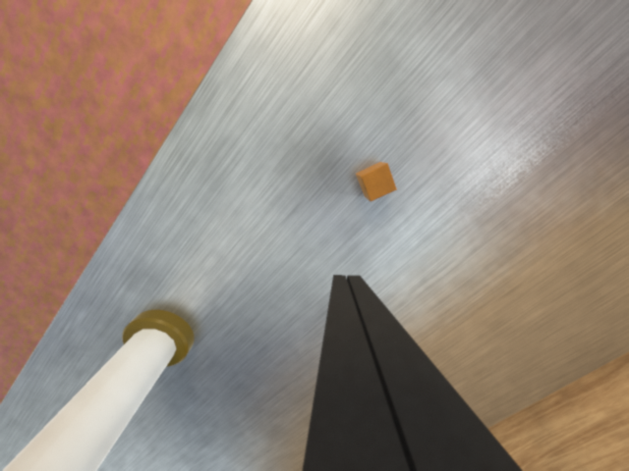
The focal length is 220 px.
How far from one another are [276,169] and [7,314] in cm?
202.7

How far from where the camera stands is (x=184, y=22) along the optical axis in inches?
31.72

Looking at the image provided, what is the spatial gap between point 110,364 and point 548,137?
1.776 ft

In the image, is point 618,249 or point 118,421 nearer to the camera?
point 118,421

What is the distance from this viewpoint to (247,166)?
247 millimetres

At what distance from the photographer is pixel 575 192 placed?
0.855ft

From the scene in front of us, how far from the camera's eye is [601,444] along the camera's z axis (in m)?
0.325

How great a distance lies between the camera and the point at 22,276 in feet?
3.832

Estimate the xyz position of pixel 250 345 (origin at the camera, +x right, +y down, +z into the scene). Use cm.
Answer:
(-9.8, 16.8, 33.9)

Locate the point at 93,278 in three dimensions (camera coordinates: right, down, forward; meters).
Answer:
(-0.292, 0.057, 0.295)

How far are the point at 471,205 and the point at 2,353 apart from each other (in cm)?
246.8

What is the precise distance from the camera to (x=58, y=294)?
1210 millimetres

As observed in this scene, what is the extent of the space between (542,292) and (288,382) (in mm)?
398

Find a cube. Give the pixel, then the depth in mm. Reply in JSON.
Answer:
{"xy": [376, 181], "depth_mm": 225}

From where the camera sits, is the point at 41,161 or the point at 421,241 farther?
the point at 41,161

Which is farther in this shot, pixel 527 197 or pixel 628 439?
pixel 628 439

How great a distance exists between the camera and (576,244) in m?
0.284

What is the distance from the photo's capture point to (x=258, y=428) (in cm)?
40.9
